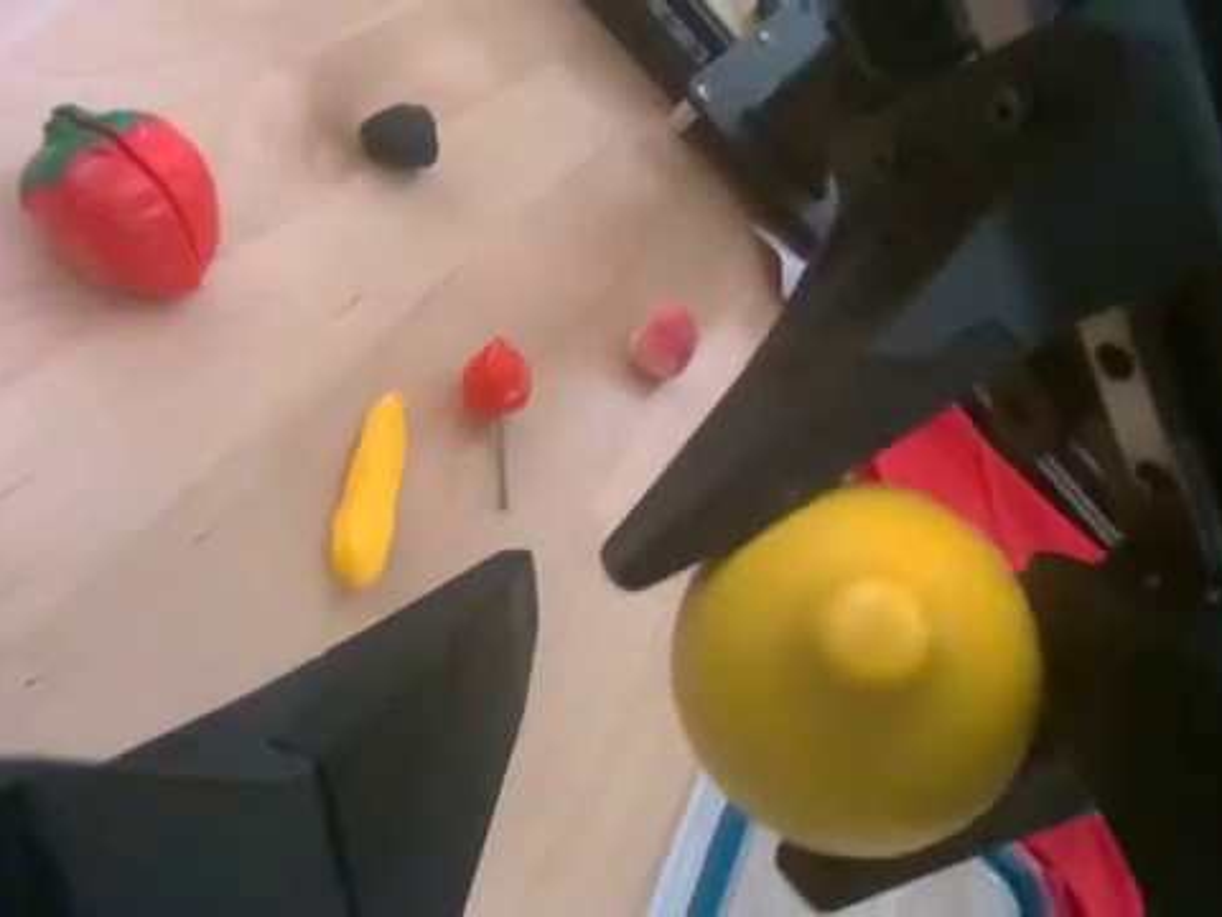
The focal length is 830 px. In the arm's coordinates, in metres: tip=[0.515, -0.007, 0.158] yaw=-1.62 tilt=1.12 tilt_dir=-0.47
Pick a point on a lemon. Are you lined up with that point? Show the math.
Lemon: pixel (854, 668)
Going straight down, the gripper lands at: (315, 802)
Error right in the picture ≈ -0.006 m, after correcting for the viewing angle (in raw pixels, the point is right of the landing spot)
Error up in the picture ≈ -0.016 m, after correcting for the viewing angle (in raw pixels, the point is above the landing spot)
Picture right, in the arm's axes = (cos(yaw), sin(yaw)) = (cos(-1.62), sin(-1.62)) = (-0.049, -0.999)
Picture up, in the arm's axes = (-sin(yaw), cos(yaw)) = (0.999, -0.049)
Move = error right × picture right + error up × picture up = -0.006 × (-0.049, -0.999) + (-0.016) × (0.999, -0.049) = (-0.016, 0.007) m
New position = tip + move = (0.515, -0.007) + (-0.016, 0.007) = (0.499, 0.000) m
Distance to move = √((-0.016)² + 0.007²) = 0.017 m
Lined up (within 0.02 m)? 0.017 < 0.02, so yes
